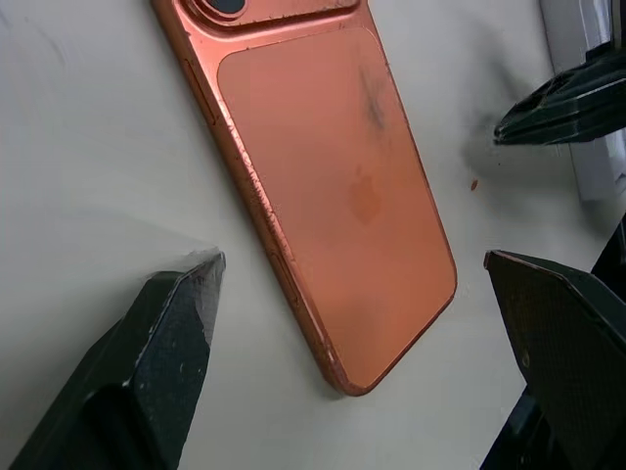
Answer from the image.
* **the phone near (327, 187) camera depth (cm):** 11.6
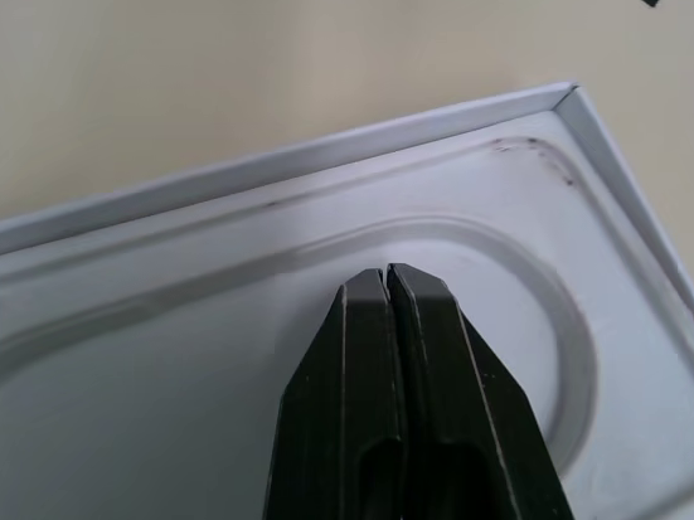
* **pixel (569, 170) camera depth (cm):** 12.6
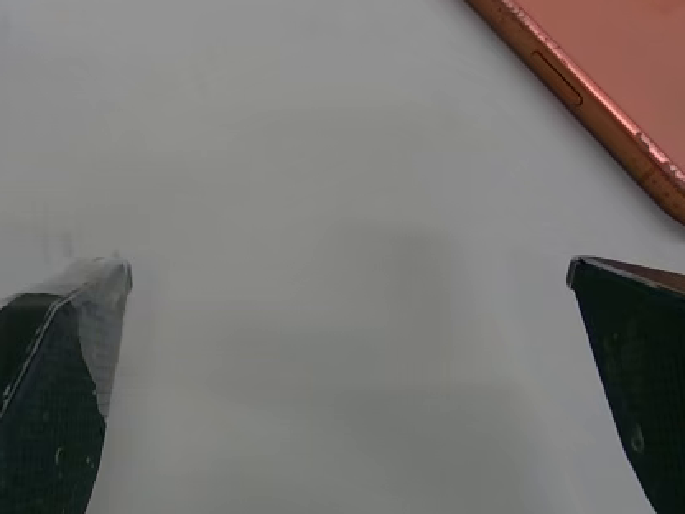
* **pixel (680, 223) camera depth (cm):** 15.3
